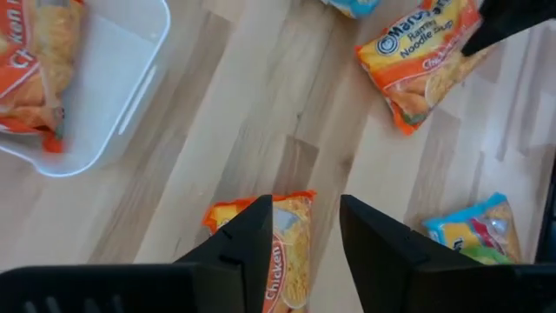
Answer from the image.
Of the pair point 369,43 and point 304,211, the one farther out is point 369,43.
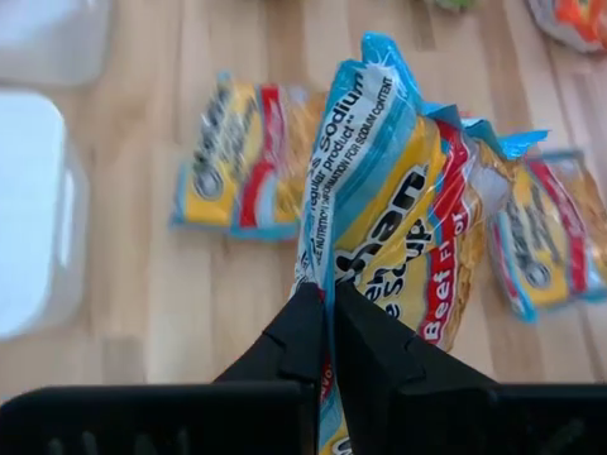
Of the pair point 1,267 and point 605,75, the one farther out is point 605,75.
